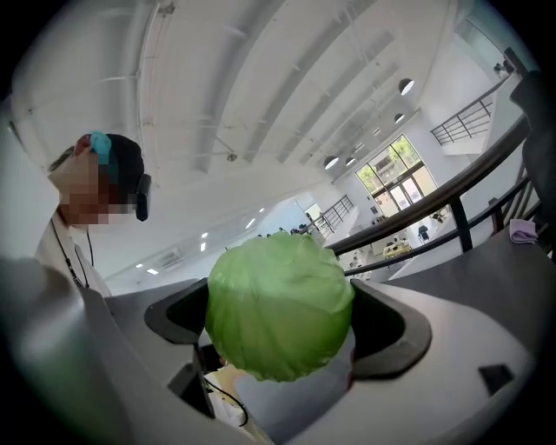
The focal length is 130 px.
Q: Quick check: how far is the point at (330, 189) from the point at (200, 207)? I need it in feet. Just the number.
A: 20.3
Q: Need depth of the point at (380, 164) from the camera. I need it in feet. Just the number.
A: 18.1
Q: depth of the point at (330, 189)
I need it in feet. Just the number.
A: 22.1
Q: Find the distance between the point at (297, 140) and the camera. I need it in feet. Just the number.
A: 12.7
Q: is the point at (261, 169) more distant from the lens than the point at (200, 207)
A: Yep.
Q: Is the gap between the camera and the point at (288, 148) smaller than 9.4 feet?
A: Nope.
